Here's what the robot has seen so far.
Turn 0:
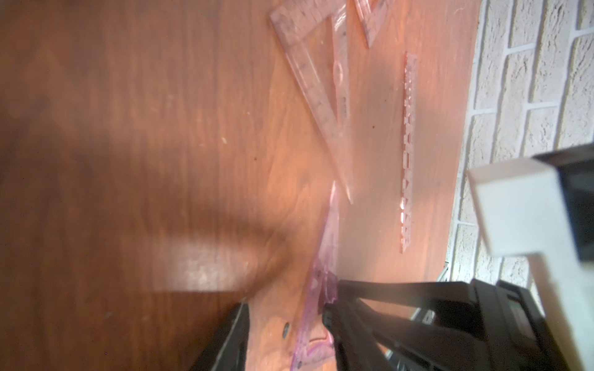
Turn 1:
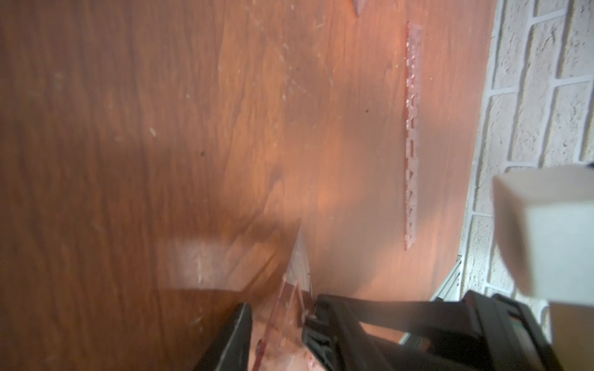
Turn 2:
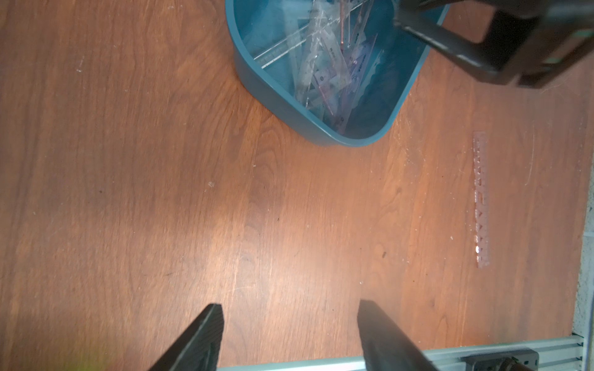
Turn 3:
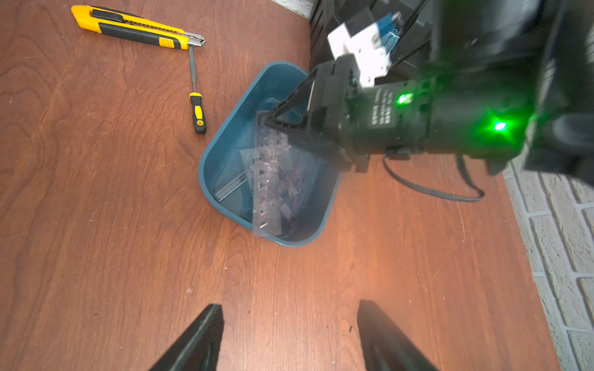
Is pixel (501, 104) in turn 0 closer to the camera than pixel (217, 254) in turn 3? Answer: nope
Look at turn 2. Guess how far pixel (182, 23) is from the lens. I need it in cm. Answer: 19.3cm
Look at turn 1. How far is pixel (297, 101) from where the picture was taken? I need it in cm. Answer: 10.4cm
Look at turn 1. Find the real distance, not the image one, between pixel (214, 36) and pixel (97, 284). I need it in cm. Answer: 8.5cm
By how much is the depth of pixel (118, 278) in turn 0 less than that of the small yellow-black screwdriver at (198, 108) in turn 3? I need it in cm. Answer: 23.7cm
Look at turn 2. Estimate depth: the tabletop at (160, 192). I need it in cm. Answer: 18.9cm
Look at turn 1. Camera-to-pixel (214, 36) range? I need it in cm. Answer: 7.5cm
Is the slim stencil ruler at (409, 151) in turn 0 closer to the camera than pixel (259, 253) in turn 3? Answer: yep
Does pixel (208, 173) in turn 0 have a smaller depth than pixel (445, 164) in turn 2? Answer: yep
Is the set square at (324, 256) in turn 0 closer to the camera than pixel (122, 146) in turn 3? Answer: yep
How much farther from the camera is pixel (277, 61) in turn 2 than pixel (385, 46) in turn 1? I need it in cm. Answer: 6.7cm
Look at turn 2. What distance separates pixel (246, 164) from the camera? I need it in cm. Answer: 21.5cm
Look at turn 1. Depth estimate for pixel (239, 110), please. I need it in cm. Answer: 8.5cm
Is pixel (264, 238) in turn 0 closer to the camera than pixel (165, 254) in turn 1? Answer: nope
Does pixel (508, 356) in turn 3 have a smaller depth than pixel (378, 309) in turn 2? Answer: nope
